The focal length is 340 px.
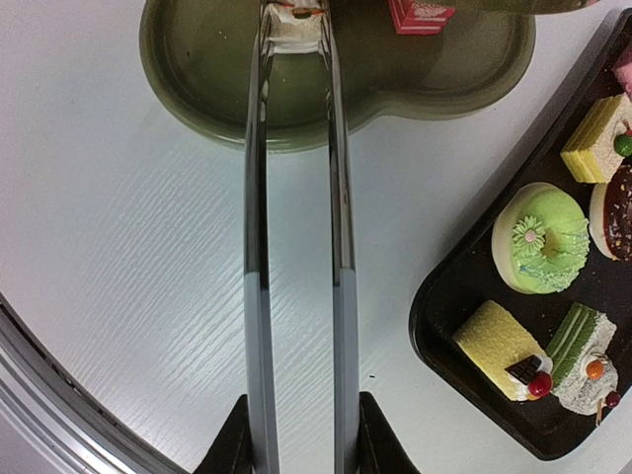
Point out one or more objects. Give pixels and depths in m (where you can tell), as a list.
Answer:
- black tray (434, 336): 0.195 m
- red cake (420, 15): 0.145 m
- small white cake (293, 28)

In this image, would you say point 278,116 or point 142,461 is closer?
point 278,116

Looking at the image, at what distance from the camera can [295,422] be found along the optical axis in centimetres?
21.1

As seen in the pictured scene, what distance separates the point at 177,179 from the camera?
18.8cm

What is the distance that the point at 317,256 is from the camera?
0.194 meters

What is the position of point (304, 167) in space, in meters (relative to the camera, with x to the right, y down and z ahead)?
(-0.002, -0.039, 0.187)

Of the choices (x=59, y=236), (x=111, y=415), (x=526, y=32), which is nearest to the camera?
(x=526, y=32)

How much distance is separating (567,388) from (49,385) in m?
0.396

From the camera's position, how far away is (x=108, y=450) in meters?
0.210

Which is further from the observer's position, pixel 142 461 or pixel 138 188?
pixel 142 461

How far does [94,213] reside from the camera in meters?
0.191

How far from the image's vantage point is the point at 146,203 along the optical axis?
19.0 centimetres

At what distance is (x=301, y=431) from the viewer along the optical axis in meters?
0.212

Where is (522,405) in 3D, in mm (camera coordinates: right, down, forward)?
(170, 134, 211)

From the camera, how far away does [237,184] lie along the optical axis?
18.8cm

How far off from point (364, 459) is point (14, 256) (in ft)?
0.909

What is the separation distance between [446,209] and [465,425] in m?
0.165

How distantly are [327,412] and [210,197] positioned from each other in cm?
15.9
